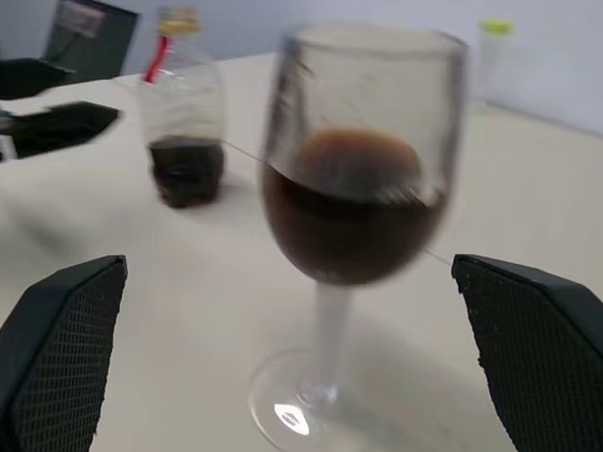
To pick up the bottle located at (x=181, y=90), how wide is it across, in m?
about 0.065 meters
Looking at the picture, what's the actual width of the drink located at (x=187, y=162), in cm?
about 5.9 centimeters
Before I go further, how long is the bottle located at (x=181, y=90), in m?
about 0.152 meters
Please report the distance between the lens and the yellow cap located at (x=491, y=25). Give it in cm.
about 58.9 centimeters
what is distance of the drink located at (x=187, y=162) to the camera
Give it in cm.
about 39.8 centimeters
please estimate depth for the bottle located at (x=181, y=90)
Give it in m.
about 0.368 meters
